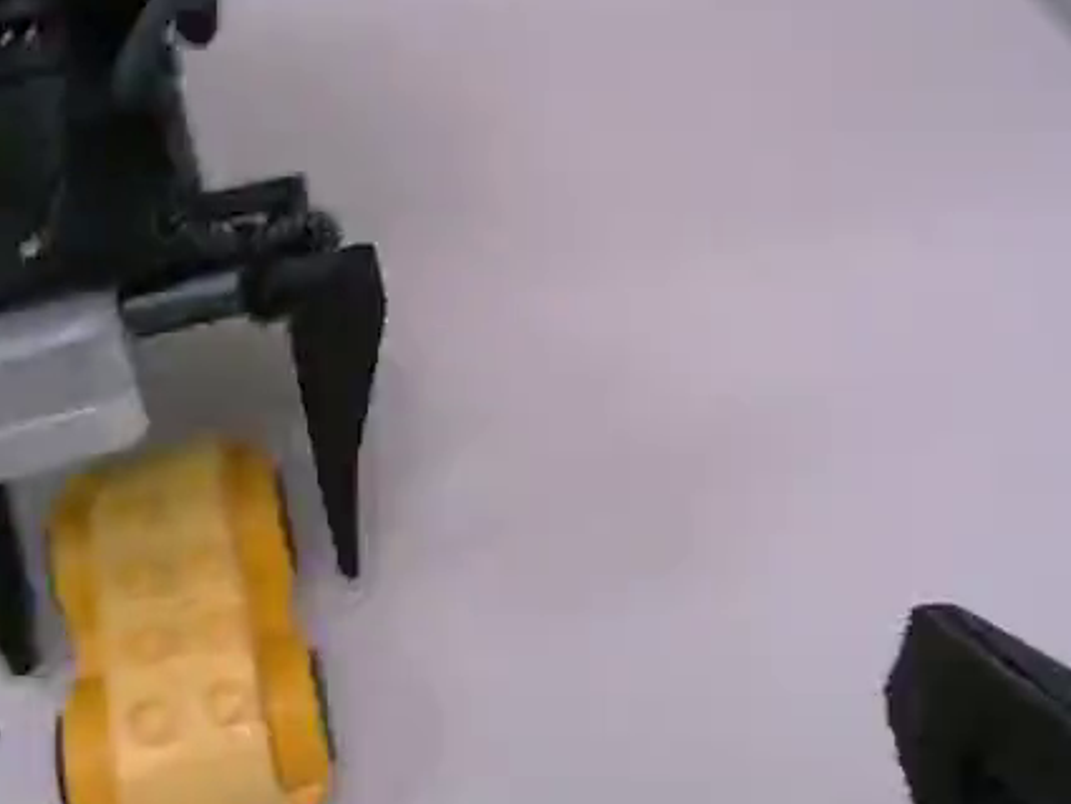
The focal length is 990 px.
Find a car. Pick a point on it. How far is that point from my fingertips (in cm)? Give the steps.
Where the fingertips would meet: at (438, 666), depth ≈ 9.5 cm
Car: at (180, 646), depth ≈ 21.8 cm
Ahead = object depth − fingertip depth = 21.8 − 9.5 = 12.3 cm
Right of the fingertips ≈ -5.6 cm
Down from the fingertips ≈ 4.1 cm
Distance = √(ahead² + right² + down²) = √(12.3² + (-5.6)² + 4.1²) = 14.1 cm
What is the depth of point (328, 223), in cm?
22.7
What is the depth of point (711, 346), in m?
0.317
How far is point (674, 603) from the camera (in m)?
0.270
